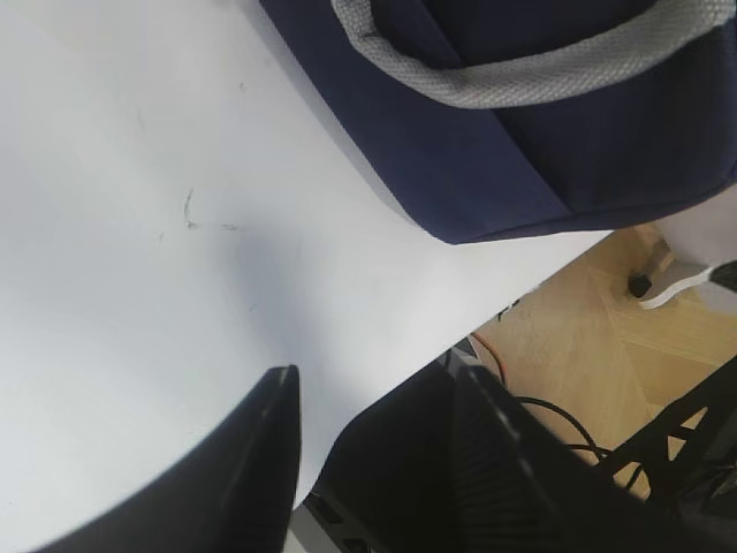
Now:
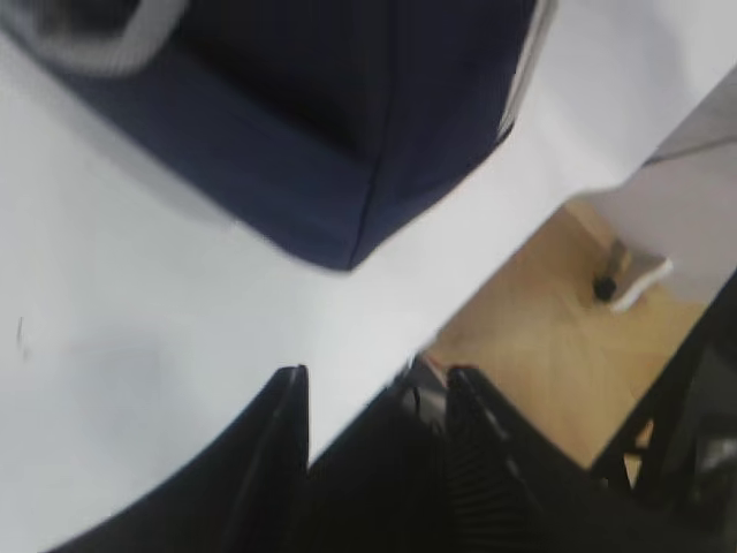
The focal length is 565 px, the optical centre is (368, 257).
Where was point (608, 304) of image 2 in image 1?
[640, 300]
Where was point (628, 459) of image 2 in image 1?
[670, 440]
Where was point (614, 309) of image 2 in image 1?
[644, 306]
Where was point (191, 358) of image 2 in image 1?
[327, 268]
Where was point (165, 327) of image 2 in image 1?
[309, 235]
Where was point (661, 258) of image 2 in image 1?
[704, 266]
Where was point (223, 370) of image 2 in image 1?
[352, 284]
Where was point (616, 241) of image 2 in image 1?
[660, 241]
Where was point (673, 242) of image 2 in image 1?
[720, 250]
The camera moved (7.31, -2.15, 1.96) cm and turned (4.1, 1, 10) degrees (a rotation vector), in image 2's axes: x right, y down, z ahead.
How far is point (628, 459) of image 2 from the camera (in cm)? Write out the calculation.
In image 1: (670, 440)
Lens distortion: small
With the camera's turn undone = (670, 440) rotated by (-4.1, -1, -10) degrees = (695, 428)
Shift in x = 695 - 628 = 67 px
Pixels from centre = 695 - 368 = 327 px
Depth = (focal length · move right - pixels from centre · move ahead) / shift = (565 · 7.31 - 327 · 1.96) / 67 = (4130.15 - 640.92) / 67 = 3489.23 / 67 = 52.1 cm
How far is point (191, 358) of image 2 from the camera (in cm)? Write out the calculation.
In image 1: (327, 268)
Lens distortion: small
With the camera's turn undone = (327, 268) rotated by (-4.1, -1, -10) degrees = (323, 316)
Shift in x = 323 - 191 = 132 px
Pixels from centre = 323 - 368 = -45 px
Depth = (focal length · move right - pixels from centre · move ahead) / shift = (565 · 7.31 - (-45) · 1.96) / 132 = (4130.15 - (-88.2)) / 132 = 4218.35 / 132 = 32.0 cm
